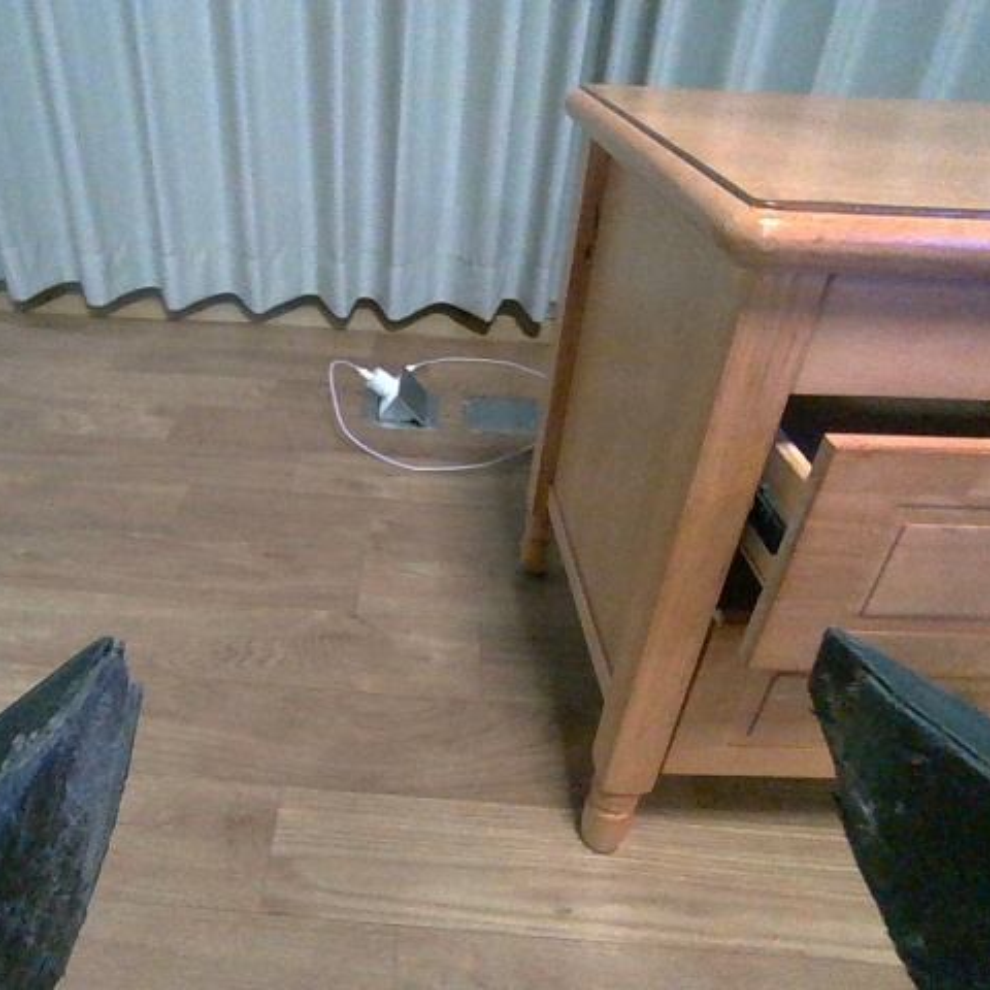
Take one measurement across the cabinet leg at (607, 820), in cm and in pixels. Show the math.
Real span ≈ 3.7 cm
Endpoints: (582, 814), (630, 827)
Apparent span = √((630 - 582)² + (827 - 814)²) = 50 px
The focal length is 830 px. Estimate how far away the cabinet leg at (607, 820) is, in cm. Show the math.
Distance = focal length · real span / apparent span = 830 · 3.7 / 50 = 61.4 cm
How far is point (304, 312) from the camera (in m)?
1.636
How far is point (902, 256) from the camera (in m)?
0.360
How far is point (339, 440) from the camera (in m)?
1.233
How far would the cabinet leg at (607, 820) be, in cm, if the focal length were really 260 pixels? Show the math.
Distance = focal length · real span / apparent span = 260 · 3.7 / 50 = 19.2 cm
